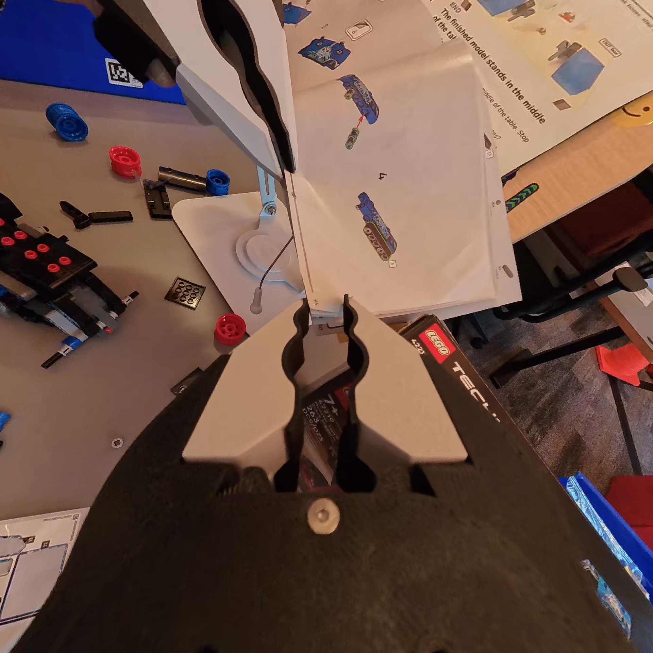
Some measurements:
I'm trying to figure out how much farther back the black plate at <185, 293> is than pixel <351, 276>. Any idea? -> about 150 millimeters
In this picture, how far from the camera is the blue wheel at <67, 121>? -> about 318 millimeters
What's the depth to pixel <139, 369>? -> about 257 millimeters
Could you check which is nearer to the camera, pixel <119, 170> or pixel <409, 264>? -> pixel <409, 264>
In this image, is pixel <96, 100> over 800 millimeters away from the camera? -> no
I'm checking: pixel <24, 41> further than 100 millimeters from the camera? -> yes
